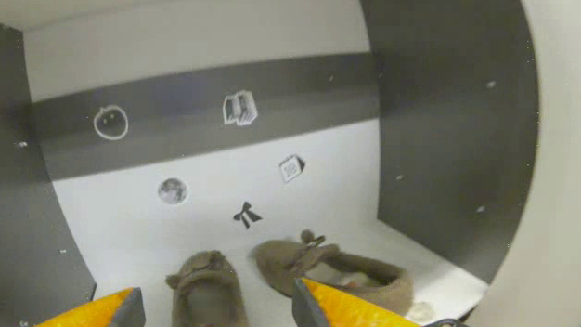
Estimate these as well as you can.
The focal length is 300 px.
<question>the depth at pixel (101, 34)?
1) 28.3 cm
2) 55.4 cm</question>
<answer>1</answer>
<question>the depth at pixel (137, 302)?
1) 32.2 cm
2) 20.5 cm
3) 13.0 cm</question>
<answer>3</answer>
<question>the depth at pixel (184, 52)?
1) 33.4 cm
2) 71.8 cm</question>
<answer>1</answer>
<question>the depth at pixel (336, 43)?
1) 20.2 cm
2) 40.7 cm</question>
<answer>2</answer>
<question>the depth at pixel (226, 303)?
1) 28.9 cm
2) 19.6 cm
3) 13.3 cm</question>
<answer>1</answer>
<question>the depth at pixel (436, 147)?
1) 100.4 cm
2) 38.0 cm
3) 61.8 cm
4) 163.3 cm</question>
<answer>2</answer>
